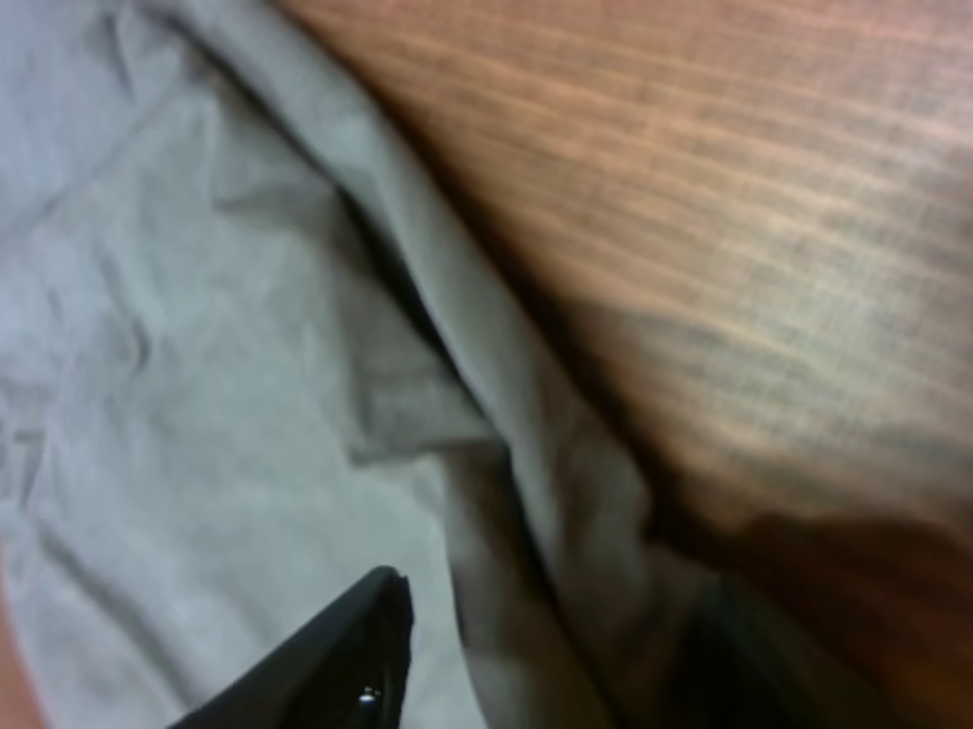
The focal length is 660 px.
Prompt: Along the approach axis, how far is the grey fabric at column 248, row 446 ahead of the jaws in cm? Reply in plain English.
Response: Along the tool axis, the grey fabric sits beyond the tool tip by 8.8 cm.

Prompt: Which side would I find the grey fabric on relative to my fingers, left or right? Reply in plain English.
Response: The grey fabric is positioned to the gripper's left.

